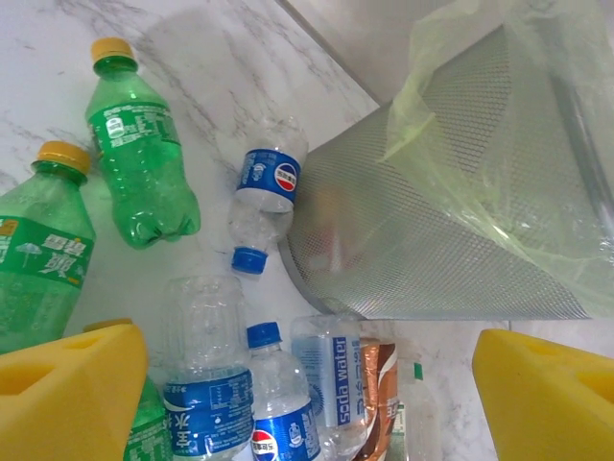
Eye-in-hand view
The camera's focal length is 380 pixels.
> Would turning the camera left swing it toward or away from the green bottle @ (127, 114)?
toward
> Which half of the picture would contain the green bottle @ (127, 114), right or left, after a flip that keeps the left and right edges where they are?
left
> Suppose a robot must pull the yellow cap @ (62, 153), not push it, so it lines up with the image centre. Which side of the yellow cap @ (62, 153) should the gripper hold, left or right?
right
